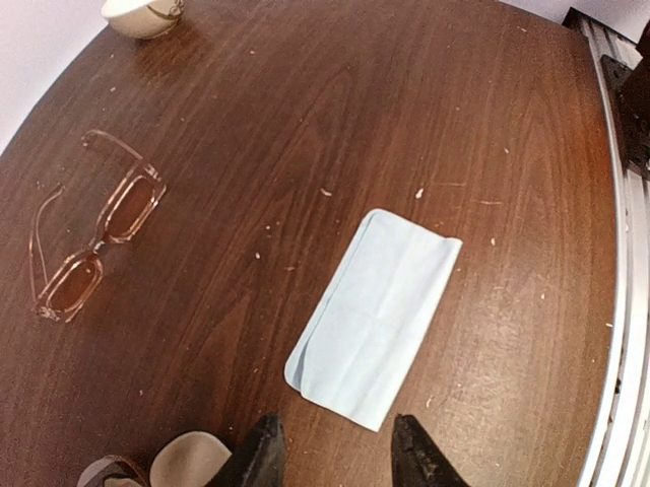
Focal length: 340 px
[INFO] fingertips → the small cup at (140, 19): 44 cm
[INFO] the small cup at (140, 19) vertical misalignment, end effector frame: up: 22 cm
